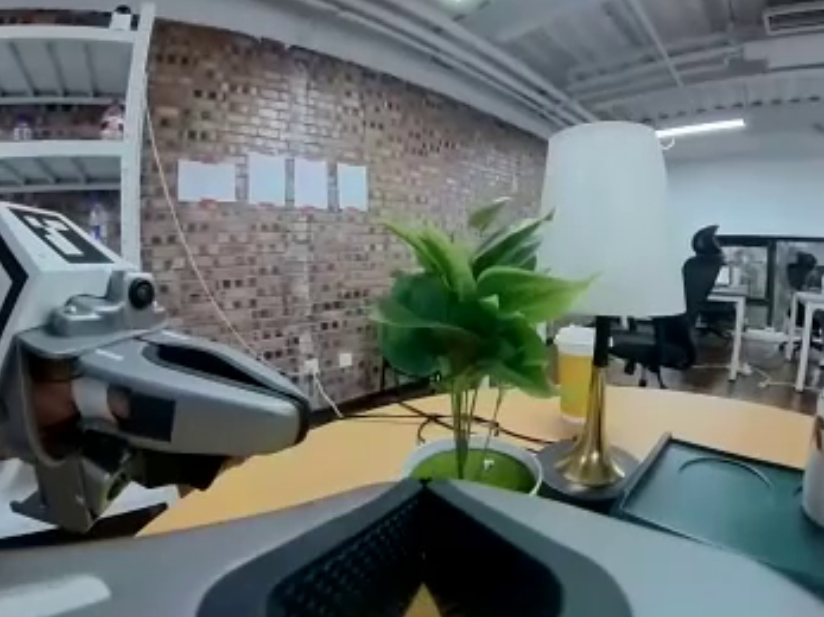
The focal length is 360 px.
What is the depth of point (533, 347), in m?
0.181
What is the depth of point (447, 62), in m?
2.483
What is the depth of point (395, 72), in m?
2.397
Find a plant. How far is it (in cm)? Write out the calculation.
Pixel: (476, 307)
Edges: (422, 225), (540, 395)
Apparent span = sqrt((540 - 422)**2 + (395 - 225)**2) = 207 px
Real span ~ 11.7 cm
Distance from the camera = focal length * real span / apparent span = 360 * 11.7 / 207 = 20.3 cm
